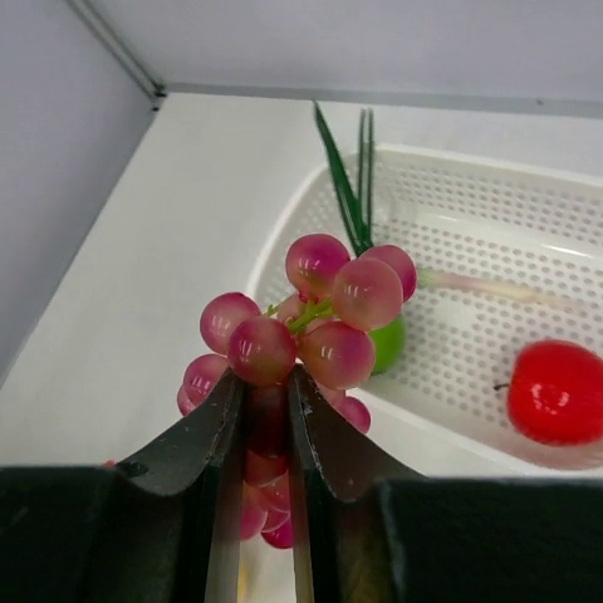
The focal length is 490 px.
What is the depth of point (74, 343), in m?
0.680
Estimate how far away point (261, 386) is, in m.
0.128
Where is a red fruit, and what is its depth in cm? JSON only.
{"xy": [563, 388], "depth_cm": 35.1}
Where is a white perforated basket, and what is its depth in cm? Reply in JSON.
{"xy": [594, 241], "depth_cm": 43.5}
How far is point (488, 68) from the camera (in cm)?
53.1
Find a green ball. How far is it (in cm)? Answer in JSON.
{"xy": [390, 338], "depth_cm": 43.1}
